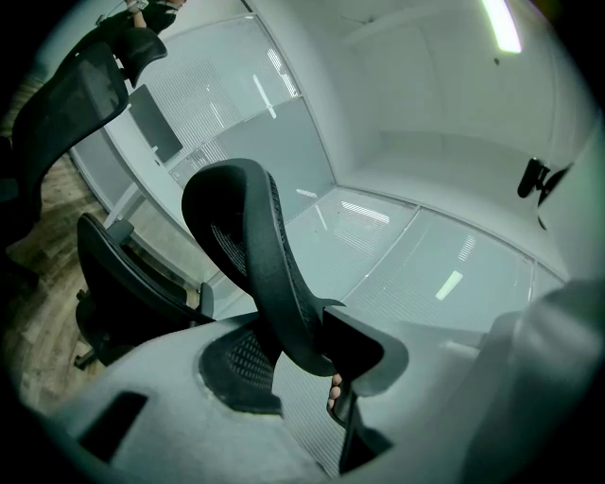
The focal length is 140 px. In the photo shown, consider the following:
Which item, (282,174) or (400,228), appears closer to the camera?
(400,228)

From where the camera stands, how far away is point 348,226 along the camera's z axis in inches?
54.61

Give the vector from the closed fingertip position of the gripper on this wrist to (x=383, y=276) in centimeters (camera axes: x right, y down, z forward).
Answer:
(57.2, 21.1, 82.4)

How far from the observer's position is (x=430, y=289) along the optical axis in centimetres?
72.4

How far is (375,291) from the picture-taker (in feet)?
2.916

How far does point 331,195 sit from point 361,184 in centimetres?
43.2

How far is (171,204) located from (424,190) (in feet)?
7.627

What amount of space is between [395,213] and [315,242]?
86.0 cm

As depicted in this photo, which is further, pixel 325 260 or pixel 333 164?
pixel 333 164

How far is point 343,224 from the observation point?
56.33 inches

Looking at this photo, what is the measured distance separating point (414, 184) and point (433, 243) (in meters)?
0.884

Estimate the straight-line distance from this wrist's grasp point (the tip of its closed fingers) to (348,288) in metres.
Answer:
0.976

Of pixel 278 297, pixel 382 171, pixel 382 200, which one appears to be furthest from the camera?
pixel 382 171

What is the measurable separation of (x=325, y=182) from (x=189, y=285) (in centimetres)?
230.5

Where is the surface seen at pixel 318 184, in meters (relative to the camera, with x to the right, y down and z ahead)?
(0.210, -0.767, 1.895)

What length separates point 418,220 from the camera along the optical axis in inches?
43.02

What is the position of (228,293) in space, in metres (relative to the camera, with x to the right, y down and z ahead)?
(-0.800, 0.576, 1.375)

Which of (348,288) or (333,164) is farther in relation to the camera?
(333,164)

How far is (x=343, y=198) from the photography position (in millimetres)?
1724

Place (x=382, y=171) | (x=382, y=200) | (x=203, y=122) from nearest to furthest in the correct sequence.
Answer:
(x=203, y=122) < (x=382, y=200) < (x=382, y=171)

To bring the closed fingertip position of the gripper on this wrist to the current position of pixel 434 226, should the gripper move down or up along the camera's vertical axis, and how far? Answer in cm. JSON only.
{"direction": "up", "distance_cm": 17.2}

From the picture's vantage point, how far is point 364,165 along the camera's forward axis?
2080 millimetres

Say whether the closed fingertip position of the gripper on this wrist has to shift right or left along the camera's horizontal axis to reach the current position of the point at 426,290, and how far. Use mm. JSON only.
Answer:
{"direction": "right", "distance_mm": 804}

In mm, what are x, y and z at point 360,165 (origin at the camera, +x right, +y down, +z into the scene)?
(957, -1232, 2118)

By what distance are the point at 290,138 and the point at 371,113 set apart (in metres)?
1.544

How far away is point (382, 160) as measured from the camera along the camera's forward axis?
200.7 centimetres

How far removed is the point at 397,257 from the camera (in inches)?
38.45
